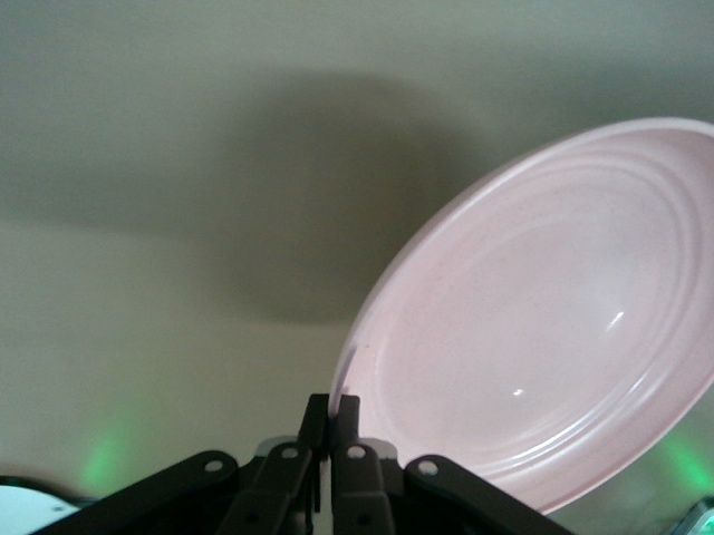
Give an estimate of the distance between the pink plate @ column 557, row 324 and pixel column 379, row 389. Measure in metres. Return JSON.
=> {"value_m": 0.081}
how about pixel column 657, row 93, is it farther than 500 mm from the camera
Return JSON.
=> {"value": false}
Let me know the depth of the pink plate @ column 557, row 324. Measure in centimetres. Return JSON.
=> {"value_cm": 18.3}
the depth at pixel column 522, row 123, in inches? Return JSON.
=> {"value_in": 11.9}
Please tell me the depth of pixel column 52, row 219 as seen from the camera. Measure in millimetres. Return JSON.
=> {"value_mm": 312}
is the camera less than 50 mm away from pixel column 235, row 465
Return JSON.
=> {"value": false}
